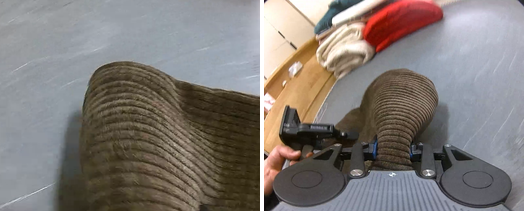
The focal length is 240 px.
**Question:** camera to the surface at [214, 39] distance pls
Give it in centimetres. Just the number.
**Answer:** 42.8

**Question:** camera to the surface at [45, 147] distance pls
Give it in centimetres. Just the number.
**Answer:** 21.3

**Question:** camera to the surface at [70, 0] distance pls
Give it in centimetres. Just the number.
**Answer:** 30.9

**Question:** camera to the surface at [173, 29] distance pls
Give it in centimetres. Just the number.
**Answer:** 37.9

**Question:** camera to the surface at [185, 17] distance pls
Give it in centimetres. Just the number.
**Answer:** 41.4

